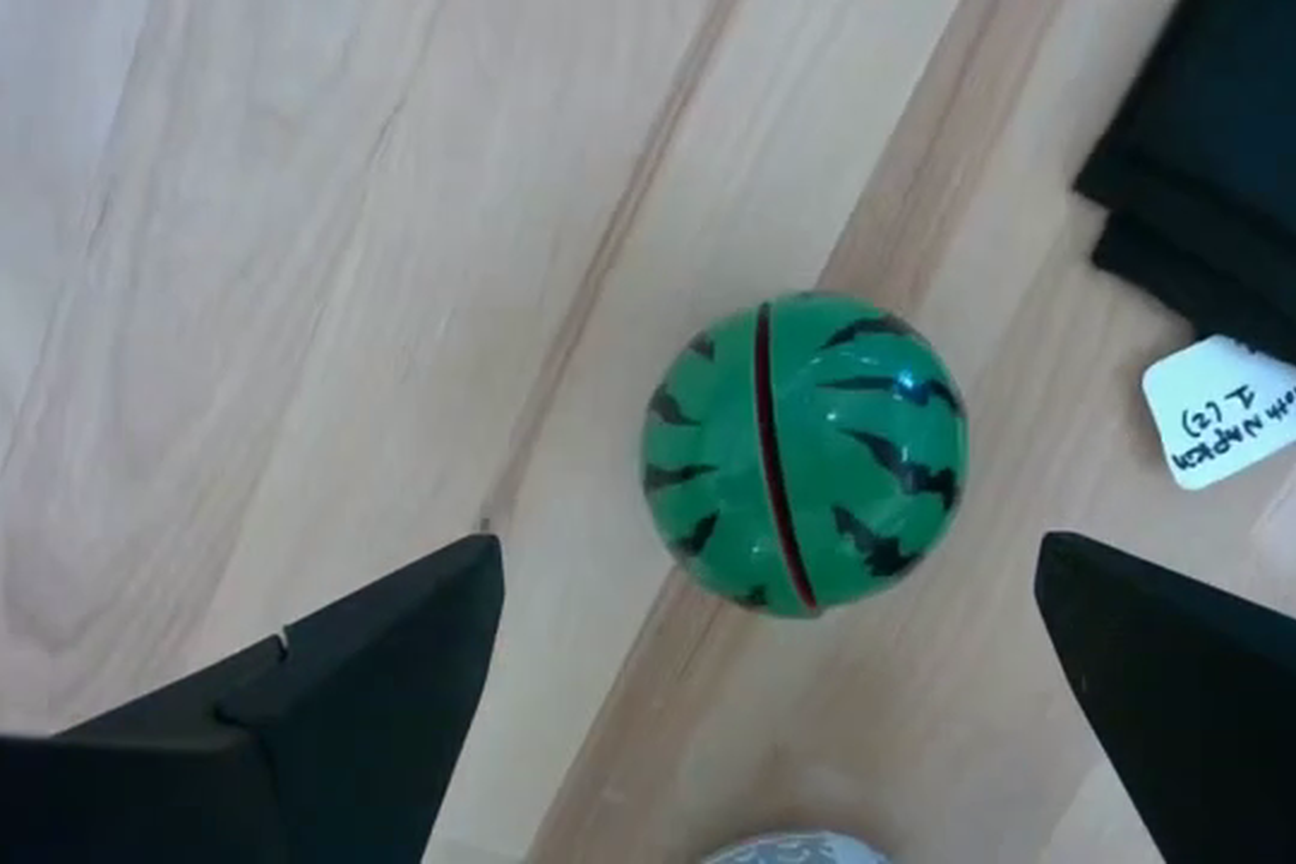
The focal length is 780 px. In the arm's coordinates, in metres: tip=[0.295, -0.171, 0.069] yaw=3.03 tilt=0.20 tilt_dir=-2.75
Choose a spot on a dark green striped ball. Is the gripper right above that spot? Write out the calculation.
Dark green striped ball: at (802, 457)
Going straight down, the gripper lands at: (752, 534)
Gap right in the image ≈ 0.008 m
Gap up in the image ≈ 0.013 m
Image right, in the arm's axes = (cos(yaw), sin(yaw)) = (cos(3.03), sin(3.03)) = (-0.994, 0.111)
Image up, in the arm's axes = (-sin(yaw), cos(yaw)) = (-0.111, -0.994)
Move = gap right × image right + gap up × image up = 0.008 × (-0.994, 0.111) + 0.013 × (-0.111, -0.994) = (-0.009, -0.012) m
Target = tip + move = (0.295, -0.171) + (-0.009, -0.012) = (0.286, -0.183) m
Distance to move = √((-0.009)² + (-0.012)²) = 0.015 m
Lined up (within 0.02 m)? 0.015 < 0.02, so yes
